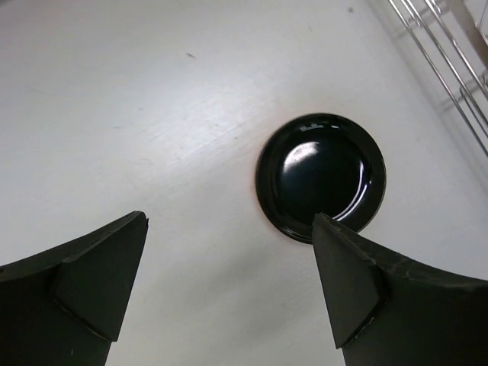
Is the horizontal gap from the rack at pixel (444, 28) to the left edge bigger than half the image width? Yes.
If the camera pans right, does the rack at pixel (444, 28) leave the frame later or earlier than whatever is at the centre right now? Later.
